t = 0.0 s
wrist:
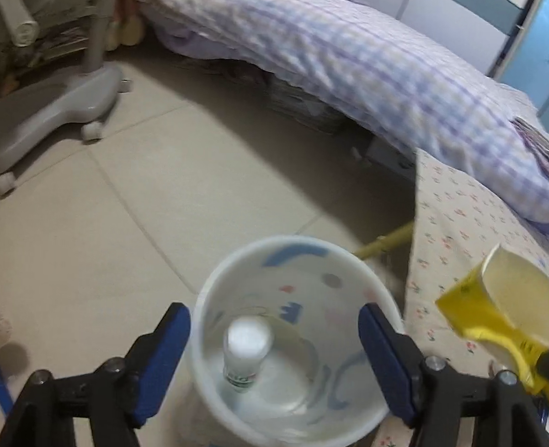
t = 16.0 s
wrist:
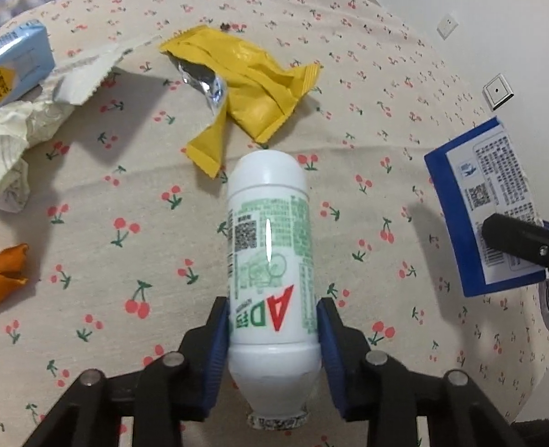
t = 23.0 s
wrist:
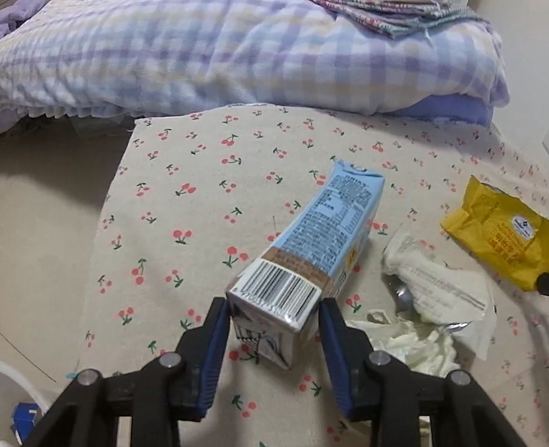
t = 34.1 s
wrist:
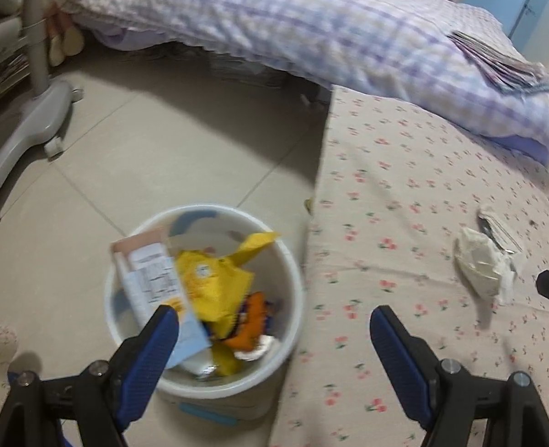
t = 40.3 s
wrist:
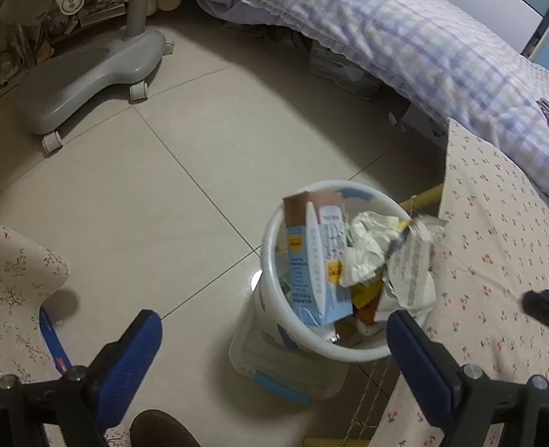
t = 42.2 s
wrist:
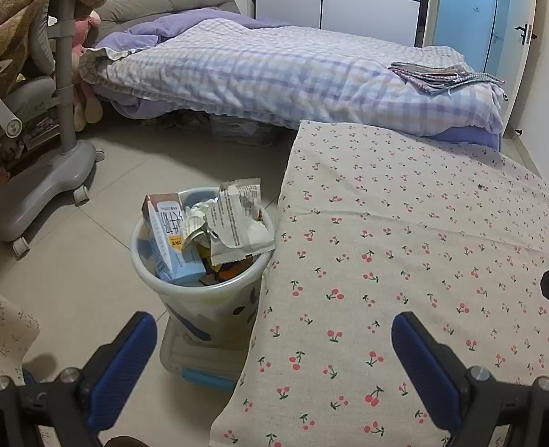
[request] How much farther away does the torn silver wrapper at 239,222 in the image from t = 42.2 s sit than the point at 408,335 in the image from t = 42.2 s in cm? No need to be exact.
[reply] About 23 centimetres.
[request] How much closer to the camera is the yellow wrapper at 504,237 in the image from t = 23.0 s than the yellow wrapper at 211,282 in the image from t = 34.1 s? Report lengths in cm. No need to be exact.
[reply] 9 centimetres.
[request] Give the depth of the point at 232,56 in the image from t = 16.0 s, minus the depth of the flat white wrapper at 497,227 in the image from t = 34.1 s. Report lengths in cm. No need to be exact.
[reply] -9 centimetres.
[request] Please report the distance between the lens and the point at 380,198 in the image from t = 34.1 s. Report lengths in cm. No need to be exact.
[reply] About 30 centimetres.
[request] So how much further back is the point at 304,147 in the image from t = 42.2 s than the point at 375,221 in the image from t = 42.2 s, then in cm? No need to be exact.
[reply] About 15 centimetres.
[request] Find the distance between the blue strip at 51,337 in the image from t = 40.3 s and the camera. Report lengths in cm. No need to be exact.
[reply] About 38 centimetres.
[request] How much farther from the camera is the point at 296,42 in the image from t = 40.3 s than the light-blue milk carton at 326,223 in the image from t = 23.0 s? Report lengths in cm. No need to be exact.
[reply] 82 centimetres.
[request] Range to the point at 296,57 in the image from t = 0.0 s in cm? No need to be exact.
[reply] About 59 centimetres.
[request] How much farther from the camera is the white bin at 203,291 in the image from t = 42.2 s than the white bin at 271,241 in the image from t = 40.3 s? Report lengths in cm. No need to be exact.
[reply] 4 centimetres.
